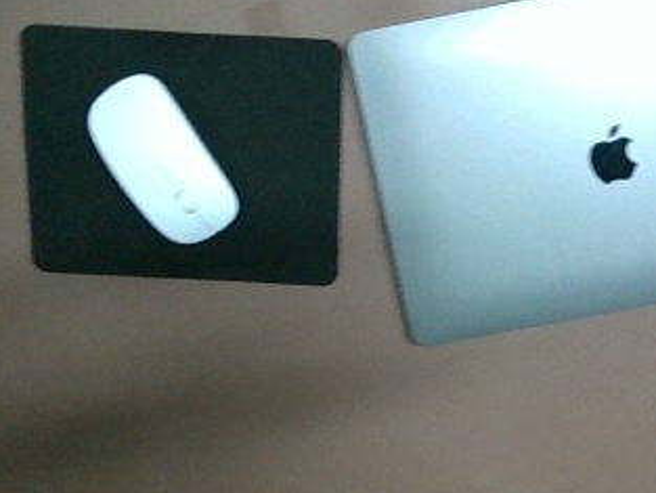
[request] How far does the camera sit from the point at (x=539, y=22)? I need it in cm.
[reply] 50.1 cm
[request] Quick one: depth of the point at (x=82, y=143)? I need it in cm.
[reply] 56.1 cm
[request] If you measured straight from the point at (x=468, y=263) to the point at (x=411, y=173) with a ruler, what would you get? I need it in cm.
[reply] 7.1 cm
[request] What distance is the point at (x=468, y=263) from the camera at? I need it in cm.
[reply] 53.7 cm
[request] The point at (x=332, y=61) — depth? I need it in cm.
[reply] 52.7 cm
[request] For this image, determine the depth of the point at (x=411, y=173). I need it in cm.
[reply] 53.0 cm
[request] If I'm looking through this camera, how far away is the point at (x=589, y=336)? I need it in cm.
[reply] 53.9 cm
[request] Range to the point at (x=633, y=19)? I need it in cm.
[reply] 49.2 cm
